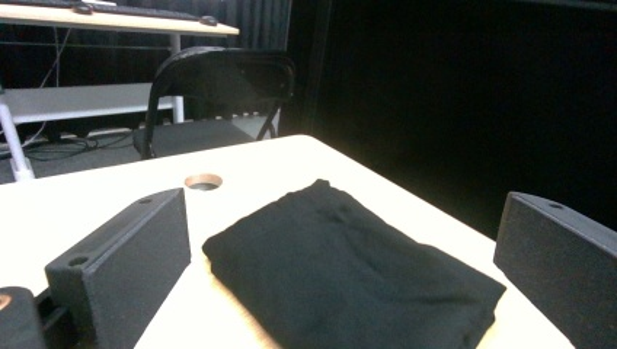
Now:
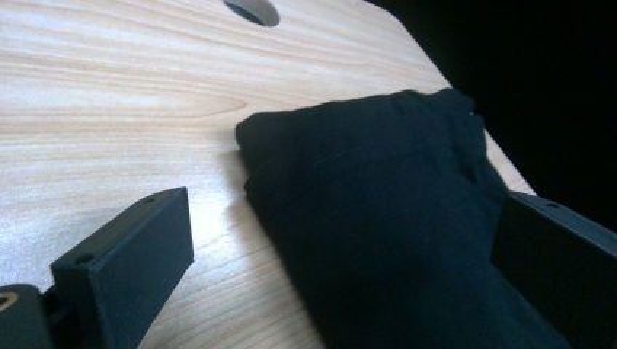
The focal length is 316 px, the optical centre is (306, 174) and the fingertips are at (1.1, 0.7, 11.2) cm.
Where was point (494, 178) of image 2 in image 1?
[356, 215]
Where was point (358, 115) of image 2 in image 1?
[253, 217]
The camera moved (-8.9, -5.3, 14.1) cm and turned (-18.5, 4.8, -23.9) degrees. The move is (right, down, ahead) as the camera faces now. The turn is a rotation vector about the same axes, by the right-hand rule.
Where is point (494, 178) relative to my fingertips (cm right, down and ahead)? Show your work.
Match in image 1: (356, 215)
Lens distortion: small
With the camera's turn undone = (356, 215) rotated by (18.5, -4.8, 23.9) degrees = (330, 126)
Parallax in x = 330 - 494 = -164 px
Pixels from centre = 330 - 306 = 24 px
Depth = (focal length · move right - pixels from centre · move ahead) / parallax = (316 · (-8.9) - 24 · 14.1) / (-164) = (-2812.4 - 338.4) / (-164) = -3150.8 / (-164) = 19.2 cm
Right of the camera = (x - centre x) · depth / focal length = (494 - 306) · 19.2 / 316 = 11.4 cm
Down from the camera = (y - centre y) · depth / focal length = (178 - 174) · 19.2 / 316 = 0.2 cm
From the fingertips = (right, down, depth) - fingertips = (11.4, 0.2, 19.2) - (1.1, 0.7, 11.2) = (10.3, -0.5, 8.0) cm
Between the fingers? no
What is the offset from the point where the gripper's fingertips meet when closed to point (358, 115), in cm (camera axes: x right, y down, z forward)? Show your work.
Match in image 1: (253, 217)
Lens distortion: small
With the camera's turn undone = (253, 217) rotated by (18.5, -4.8, 23.9) degrees = (233, 85)
Parallax in x = 233 - 358 = -125 px
Pixels from centre = 233 - 306 = -73 px
Depth = (focal length · move right - pixels from centre · move ahead) / parallax = (316 · (-8.9) - (-73) · 14.1) / (-125) = (-2812.4 - (-1029.3)) / (-125) = -1783.1 / (-125) = 14.3 cm
Right of the camera = (x - centre x) · depth / focal length = (358 - 306) · 14.3 / 316 = 2.4 cm
Down from the camera = (y - centre y) · depth / focal length = (115 - 174) · 14.3 / 316 = -2.7 cm
From the fingertips = (right, down, depth) - fingertips = (2.4, -2.7, 14.3) - (1.1, 0.7, 11.2) = (1.3, -3.4, 3.1) cm
Between the fingers? no
